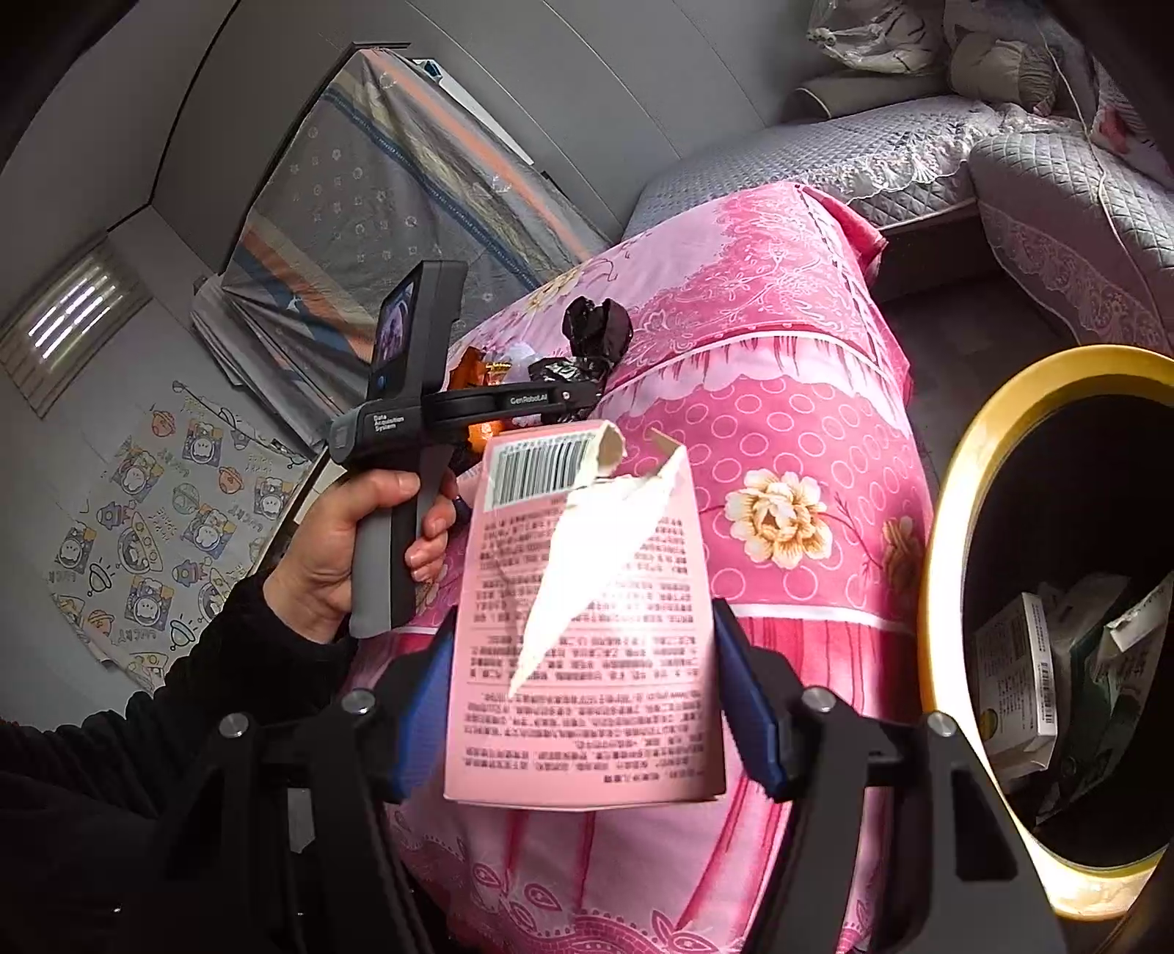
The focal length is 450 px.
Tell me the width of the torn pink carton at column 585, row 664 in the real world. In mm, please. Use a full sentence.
The true width of the torn pink carton at column 585, row 664 is 63 mm.
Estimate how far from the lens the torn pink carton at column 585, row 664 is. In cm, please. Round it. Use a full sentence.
The torn pink carton at column 585, row 664 has a depth from the camera of 10 cm.
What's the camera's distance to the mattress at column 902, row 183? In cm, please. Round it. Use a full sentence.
The distance between the lens and the mattress at column 902, row 183 is 60 cm.
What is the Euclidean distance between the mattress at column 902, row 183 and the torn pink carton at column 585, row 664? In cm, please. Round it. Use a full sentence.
The direct distance between the mattress at column 902, row 183 and the torn pink carton at column 585, row 664 works out to 110 cm.
